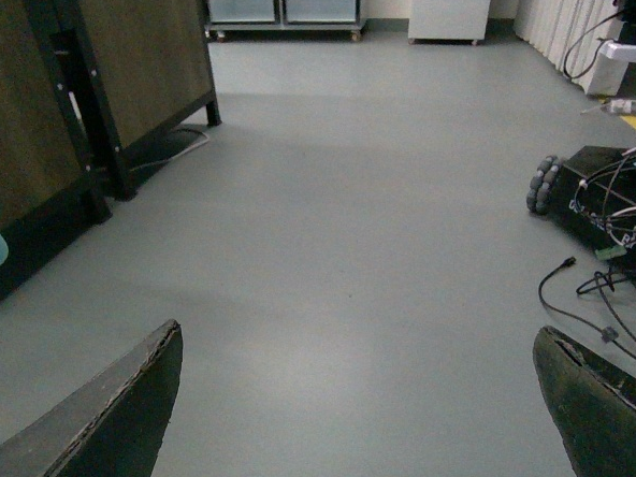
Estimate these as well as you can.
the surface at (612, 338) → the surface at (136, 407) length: 90.6 centimeters
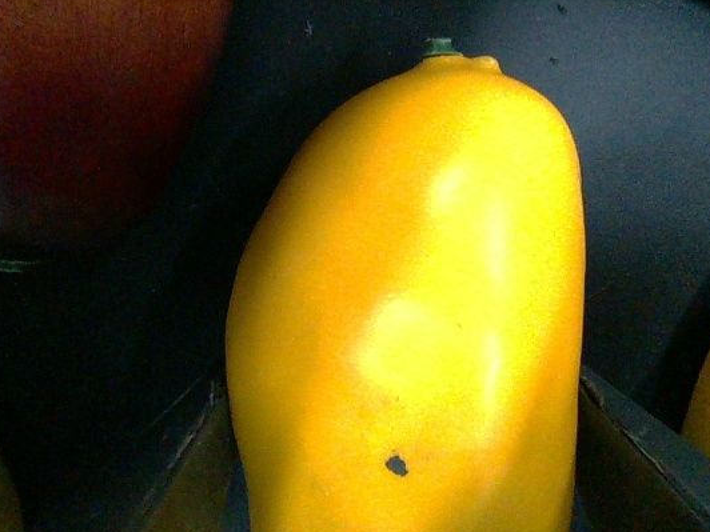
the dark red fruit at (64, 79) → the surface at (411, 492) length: 7.4 centimeters
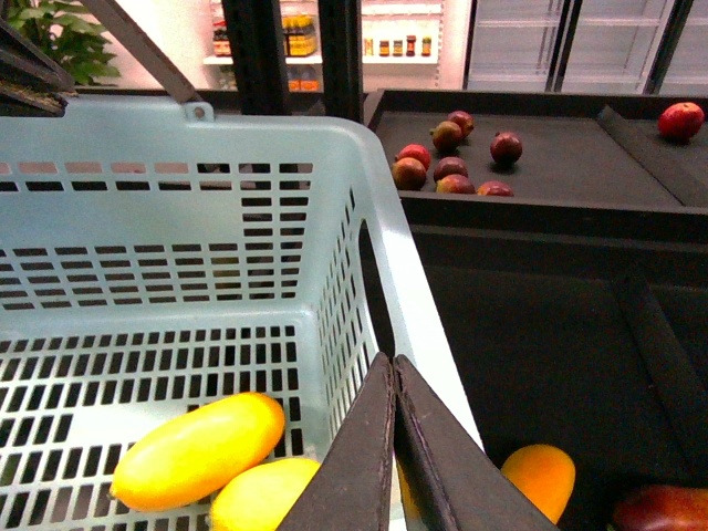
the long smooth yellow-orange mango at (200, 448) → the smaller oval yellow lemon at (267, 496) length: 5.3 centimeters
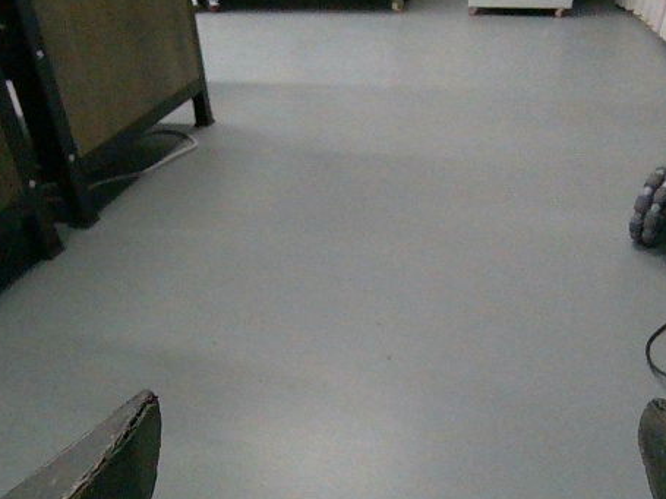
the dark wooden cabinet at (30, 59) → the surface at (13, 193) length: 25.5 centimeters
